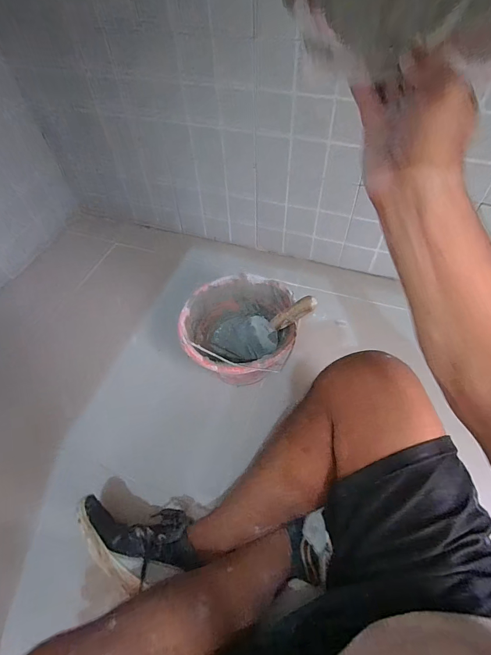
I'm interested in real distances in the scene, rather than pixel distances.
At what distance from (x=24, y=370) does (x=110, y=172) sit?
62.0 centimetres

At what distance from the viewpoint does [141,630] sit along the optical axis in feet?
1.276

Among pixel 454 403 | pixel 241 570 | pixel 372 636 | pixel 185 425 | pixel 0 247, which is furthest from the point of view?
pixel 0 247

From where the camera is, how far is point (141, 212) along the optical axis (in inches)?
43.30

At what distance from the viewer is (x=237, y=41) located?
2.125 ft

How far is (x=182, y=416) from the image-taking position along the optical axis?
2.481 ft

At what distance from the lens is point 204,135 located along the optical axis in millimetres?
825

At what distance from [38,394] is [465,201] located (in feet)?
2.837

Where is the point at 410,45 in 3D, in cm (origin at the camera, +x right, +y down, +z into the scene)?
(13.8, -23.6, 28.2)

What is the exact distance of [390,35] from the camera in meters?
0.297

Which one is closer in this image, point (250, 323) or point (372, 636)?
point (372, 636)

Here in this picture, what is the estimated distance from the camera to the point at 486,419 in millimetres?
299

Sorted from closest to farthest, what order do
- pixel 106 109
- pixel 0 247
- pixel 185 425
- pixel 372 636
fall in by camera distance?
pixel 372 636
pixel 185 425
pixel 106 109
pixel 0 247

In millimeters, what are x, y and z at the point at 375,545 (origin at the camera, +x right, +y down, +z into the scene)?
(174, 292, 451)

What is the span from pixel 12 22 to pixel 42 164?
322mm

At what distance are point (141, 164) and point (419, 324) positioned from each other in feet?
2.983

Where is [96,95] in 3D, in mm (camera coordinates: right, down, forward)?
(-376, -587, 853)

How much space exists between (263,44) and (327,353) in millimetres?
638

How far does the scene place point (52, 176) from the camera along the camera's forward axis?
3.409ft

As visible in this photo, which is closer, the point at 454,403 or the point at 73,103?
the point at 454,403

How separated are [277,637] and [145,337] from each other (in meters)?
0.638

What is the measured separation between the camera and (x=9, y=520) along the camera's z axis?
2.131 ft

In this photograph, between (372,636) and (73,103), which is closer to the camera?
(372,636)
